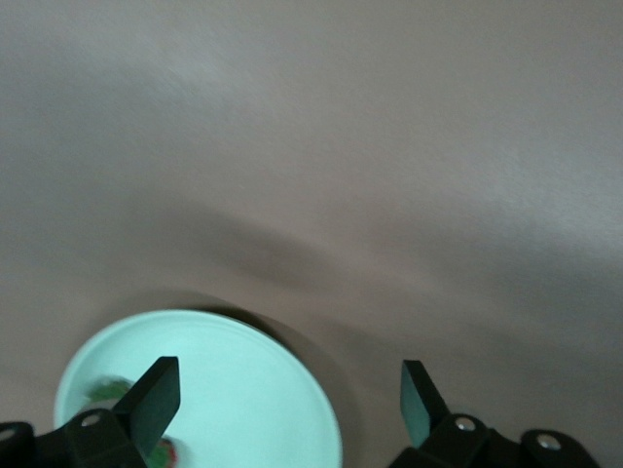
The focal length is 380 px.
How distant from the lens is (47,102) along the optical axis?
0.24 metres

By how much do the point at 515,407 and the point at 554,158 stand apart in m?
0.17

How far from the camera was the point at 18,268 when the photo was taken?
0.27m

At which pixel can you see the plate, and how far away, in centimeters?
[225,391], 27.0 centimeters

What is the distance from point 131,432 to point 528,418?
260mm

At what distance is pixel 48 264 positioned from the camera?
0.27 m

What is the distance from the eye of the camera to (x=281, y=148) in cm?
23.7

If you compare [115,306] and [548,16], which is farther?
[115,306]

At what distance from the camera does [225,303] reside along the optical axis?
0.859 ft

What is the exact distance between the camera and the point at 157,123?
24.1cm

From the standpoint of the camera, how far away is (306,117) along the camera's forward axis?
9.13 inches

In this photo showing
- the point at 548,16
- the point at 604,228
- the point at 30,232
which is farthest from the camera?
the point at 30,232

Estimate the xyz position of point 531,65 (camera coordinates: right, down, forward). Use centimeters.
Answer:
(12.4, -9.9, 21.4)

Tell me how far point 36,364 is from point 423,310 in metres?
0.29

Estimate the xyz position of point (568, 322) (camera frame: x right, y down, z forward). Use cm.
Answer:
(16.6, 5.5, 24.3)

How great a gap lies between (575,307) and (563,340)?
24 mm

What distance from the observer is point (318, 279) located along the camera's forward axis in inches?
9.93

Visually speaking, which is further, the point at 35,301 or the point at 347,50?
the point at 35,301
